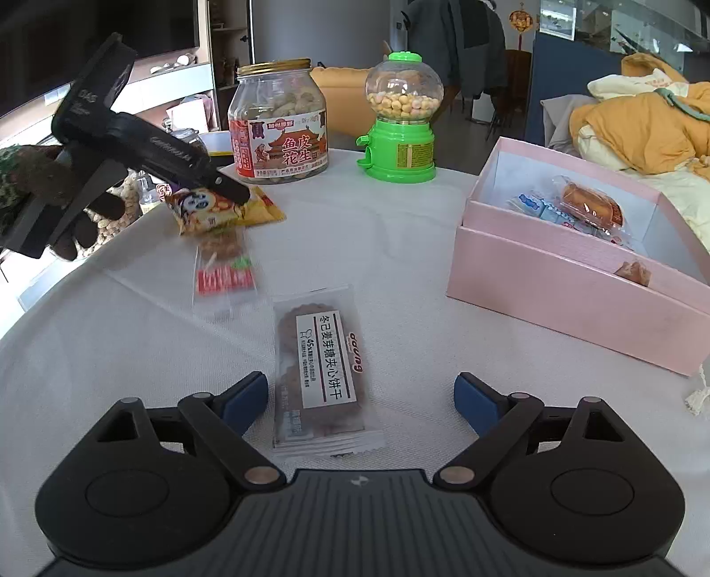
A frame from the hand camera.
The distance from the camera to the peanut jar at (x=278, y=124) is 305 mm.
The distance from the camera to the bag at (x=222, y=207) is 256 mm.
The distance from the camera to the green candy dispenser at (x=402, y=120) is 315 mm.
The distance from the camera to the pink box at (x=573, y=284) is 156 mm.
